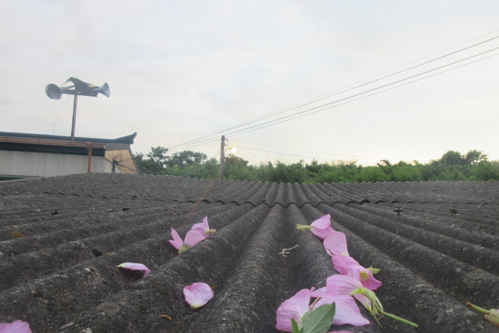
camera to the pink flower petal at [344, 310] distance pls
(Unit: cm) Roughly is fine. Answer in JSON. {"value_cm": 18}
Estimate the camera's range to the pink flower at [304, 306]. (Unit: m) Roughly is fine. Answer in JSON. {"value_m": 0.18}
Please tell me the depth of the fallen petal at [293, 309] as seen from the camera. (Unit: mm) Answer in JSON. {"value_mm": 185}
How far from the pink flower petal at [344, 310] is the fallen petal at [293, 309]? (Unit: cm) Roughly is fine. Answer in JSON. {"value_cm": 3}
